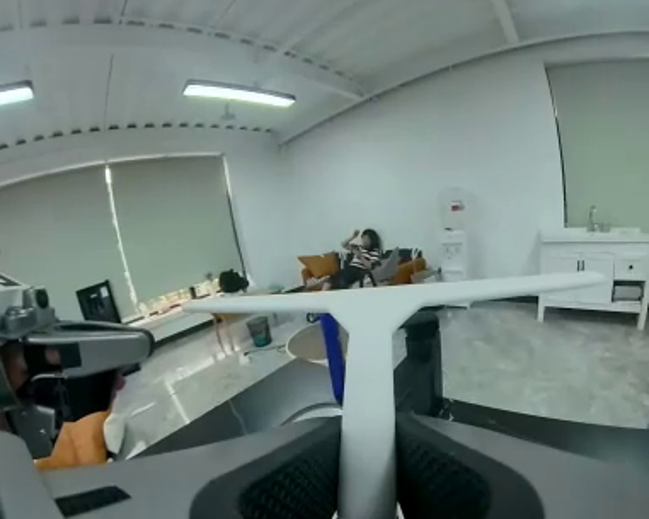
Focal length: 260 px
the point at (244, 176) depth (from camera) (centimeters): 399
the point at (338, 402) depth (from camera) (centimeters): 45
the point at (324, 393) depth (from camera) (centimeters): 50
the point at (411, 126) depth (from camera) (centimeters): 282
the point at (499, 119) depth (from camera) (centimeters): 210
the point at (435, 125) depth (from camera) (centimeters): 261
